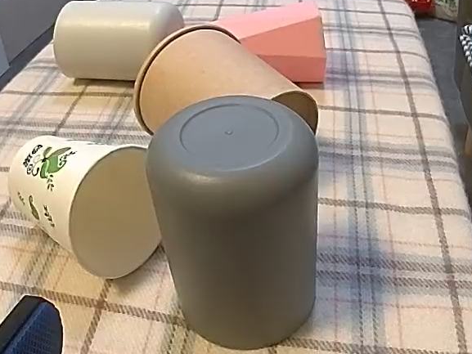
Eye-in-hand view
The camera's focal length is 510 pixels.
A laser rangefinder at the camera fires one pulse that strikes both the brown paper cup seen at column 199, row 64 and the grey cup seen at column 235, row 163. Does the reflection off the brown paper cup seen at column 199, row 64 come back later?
yes
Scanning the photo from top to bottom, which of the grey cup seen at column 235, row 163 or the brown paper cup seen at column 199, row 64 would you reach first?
the brown paper cup
